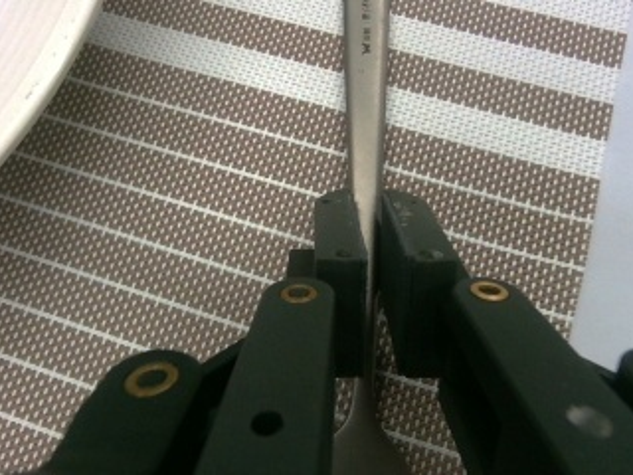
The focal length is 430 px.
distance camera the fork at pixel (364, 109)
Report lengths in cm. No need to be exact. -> 11 cm
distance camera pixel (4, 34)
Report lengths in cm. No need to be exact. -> 9 cm
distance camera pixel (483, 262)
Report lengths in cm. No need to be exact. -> 11 cm
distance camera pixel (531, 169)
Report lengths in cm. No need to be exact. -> 11 cm
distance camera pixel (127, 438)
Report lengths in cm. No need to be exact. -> 5 cm
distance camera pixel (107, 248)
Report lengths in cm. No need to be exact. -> 12 cm
